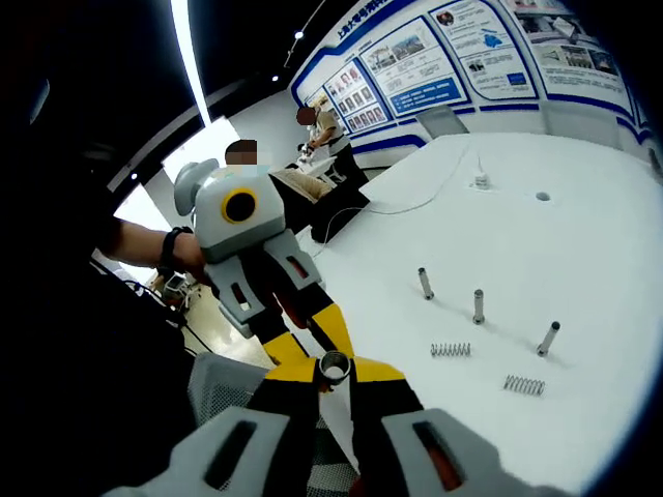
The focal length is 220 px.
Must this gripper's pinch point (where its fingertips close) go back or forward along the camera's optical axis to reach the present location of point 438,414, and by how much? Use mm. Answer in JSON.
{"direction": "back", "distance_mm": 77}

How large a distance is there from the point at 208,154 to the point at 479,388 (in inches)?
185.08

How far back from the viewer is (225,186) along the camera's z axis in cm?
12.7

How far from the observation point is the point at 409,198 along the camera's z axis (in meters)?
0.594

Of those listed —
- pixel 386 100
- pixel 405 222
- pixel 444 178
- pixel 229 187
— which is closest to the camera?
pixel 229 187

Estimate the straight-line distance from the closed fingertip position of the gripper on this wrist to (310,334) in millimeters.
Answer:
268

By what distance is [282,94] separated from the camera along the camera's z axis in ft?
12.033

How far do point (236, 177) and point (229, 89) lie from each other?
14.074ft

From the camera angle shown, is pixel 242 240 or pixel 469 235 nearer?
pixel 242 240

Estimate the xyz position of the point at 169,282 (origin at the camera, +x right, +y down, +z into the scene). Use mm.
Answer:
(-2776, 434, 2849)

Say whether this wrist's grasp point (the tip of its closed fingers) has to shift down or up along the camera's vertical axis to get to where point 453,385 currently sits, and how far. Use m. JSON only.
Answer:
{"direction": "down", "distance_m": 0.088}

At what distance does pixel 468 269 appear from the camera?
1.013ft

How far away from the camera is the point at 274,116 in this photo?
3.765 m

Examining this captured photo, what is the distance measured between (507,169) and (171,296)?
13.922 ft

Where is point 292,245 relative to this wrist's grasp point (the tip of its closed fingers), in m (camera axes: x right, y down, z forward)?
(-0.040, -0.070, 0.055)

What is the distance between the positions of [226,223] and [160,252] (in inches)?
6.50

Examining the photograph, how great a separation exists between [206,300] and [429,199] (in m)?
3.523

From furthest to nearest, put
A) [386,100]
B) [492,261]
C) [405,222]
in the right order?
[386,100]
[405,222]
[492,261]

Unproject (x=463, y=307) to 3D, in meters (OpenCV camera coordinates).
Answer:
(0.182, 0.072, 0.267)

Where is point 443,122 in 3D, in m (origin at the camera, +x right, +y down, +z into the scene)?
(0.820, -1.014, 1.278)

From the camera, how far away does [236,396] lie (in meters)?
0.224

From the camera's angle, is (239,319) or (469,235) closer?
(239,319)

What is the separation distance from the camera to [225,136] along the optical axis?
3456mm

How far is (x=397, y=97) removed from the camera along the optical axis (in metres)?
2.115

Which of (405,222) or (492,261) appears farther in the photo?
(405,222)

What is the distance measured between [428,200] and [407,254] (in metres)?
0.213

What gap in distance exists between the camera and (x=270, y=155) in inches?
157.53
